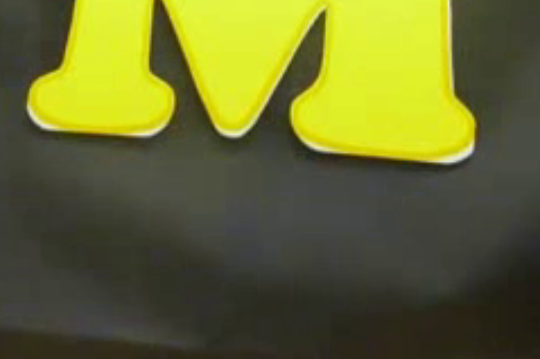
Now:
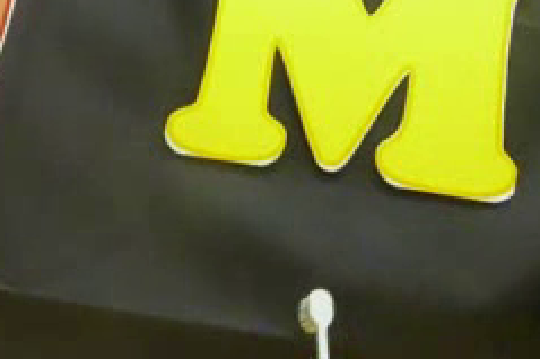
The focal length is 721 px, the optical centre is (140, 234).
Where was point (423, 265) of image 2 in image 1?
[365, 248]
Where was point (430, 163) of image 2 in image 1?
[360, 119]
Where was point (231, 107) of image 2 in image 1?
[105, 67]
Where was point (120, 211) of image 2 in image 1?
out of view
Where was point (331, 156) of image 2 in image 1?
[232, 119]
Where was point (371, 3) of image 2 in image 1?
out of view
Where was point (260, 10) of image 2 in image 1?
out of view
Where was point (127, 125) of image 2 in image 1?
out of view
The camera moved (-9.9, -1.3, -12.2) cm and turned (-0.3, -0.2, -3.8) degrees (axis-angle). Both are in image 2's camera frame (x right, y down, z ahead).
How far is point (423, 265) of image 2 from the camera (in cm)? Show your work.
Same point in image 1: (365, 248)
Lens distortion: too large to triangulate
Depth ≈ 63.8 cm
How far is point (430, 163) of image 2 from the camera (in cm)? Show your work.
Same point in image 1: (360, 119)
Lens distortion: too large to triangulate
Depth ≈ 63.8 cm
